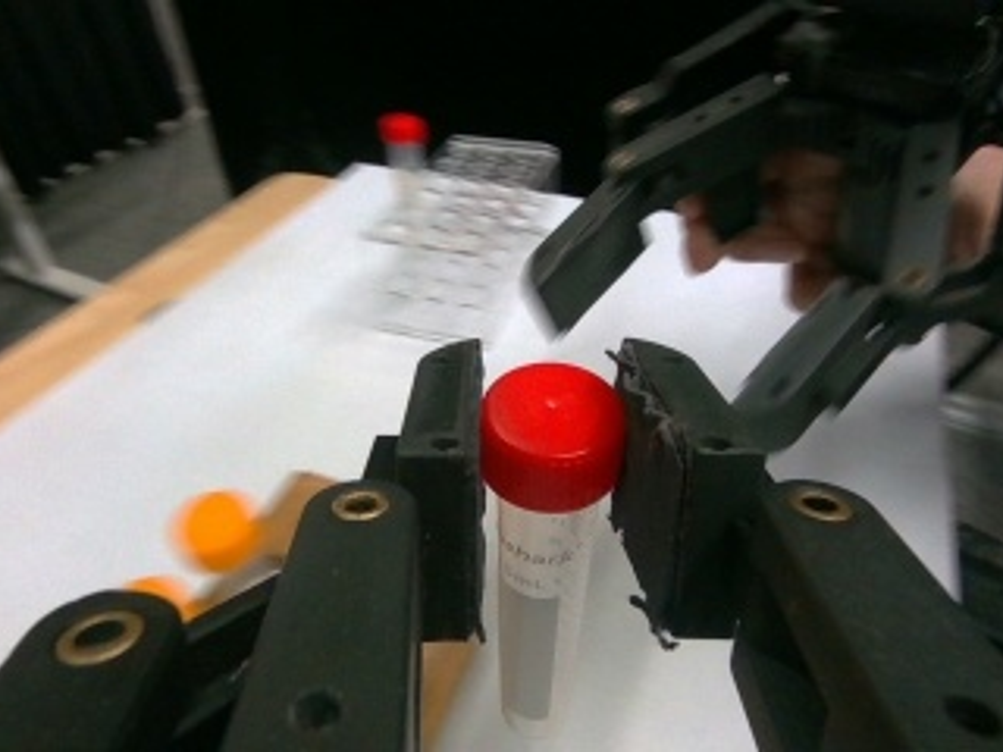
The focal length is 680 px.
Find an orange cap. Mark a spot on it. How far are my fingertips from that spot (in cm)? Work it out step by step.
Where the fingertips would meet: at (543, 422), depth ≈ 11.4 cm
Orange cap: at (220, 540), depth ≈ 18.0 cm
Forward = object depth - fingertip depth = 18.0 - 11.4 = 6.6 cm
Right of the fingertips ≈ -8.0 cm
Down from the fingertips ≈ 3.6 cm
Straight-line distance = sqrt(forward^2 + right^2 + down^2) = sqrt(6.6^2 + (-8.0)^2 + 3.6^2) = 11.0 cm
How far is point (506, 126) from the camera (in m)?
1.08
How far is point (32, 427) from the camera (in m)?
0.40
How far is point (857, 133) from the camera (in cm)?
17.4
